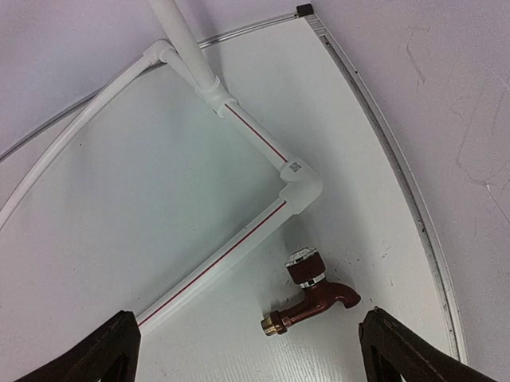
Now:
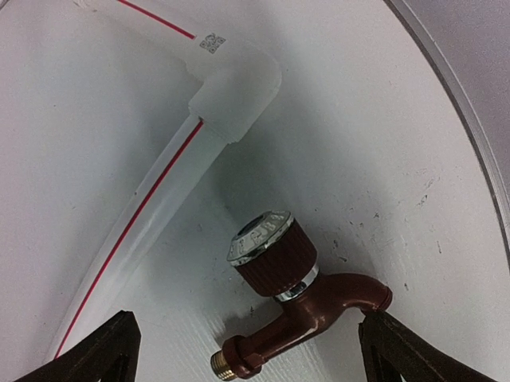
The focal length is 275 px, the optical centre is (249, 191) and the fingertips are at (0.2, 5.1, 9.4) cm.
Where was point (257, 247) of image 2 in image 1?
[300, 257]
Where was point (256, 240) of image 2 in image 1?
[300, 255]
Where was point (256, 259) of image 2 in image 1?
[297, 263]
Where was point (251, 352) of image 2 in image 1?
[285, 316]
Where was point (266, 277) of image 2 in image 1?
[301, 272]
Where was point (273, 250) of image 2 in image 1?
[306, 261]
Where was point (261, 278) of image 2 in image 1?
[297, 273]
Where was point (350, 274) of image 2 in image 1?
[341, 284]
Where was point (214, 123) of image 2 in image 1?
[290, 204]
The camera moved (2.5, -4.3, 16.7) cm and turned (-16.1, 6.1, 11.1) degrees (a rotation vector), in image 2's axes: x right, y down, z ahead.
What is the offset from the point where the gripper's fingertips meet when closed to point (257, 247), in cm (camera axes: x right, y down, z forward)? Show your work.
Match in image 1: (300, 257)
Lens distortion: small
With the camera's turn undone = (300, 257) rotated by (16.1, -6.1, -11.1) degrees = (273, 171)
Disparity in y = 171 − 247 = -76 px
Pixels from centre = 171 − 191 = -20 px
Depth = (focal length × move down − pixels from centre × move ahead) / disparity = (275 × (-4.3) − (-20) × 16.7) / (-76) = (-1182.5 − (-334)) / (-76) = -848.5 / (-76) = 11.2 cm
Right of the camera = (x − centre x) × depth / focal length = (257 − 249) × 11.2 / 275 = 0.3 cm
Down from the camera = (y − centre y) × depth / focal length = (247 − 191) × 11.2 / 275 = 2.3 cm
Offset = (right, down, depth) − fingertips = (0.3, 2.3, 11.2) − (0.2, 5.1, 9.4) = (0.1, -2.8, 1.8) cm
Would the fingertips close on that exact spot? no
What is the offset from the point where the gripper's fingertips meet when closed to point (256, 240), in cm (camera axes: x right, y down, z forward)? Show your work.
Match in image 1: (300, 255)
Lens distortion: small
With the camera's turn undone = (300, 255) rotated by (16.1, -6.1, -11.1) degrees = (273, 169)
Disparity in y = 169 − 240 = -71 px
Pixels from centre = 169 − 191 = -22 px
Depth = (focal length × move down − pixels from centre × move ahead) / disparity = (275 × (-4.3) − (-22) × 16.7) / (-71) = (-1182.5 − (-367.4)) / (-71) = -815.1 / (-71) = 11.5 cm
Right of the camera = (x − centre x) × depth / focal length = (256 − 249) × 11.5 / 275 = 0.3 cm
Down from the camera = (y − centre y) × depth / focal length = (240 − 191) × 11.5 / 275 = 2.0 cm
Offset = (right, down, depth) − fingertips = (0.3, 2.0, 11.5) − (0.2, 5.1, 9.4) = (0.1, -3.1, 2.1) cm
Would the fingertips close on that exact spot? no
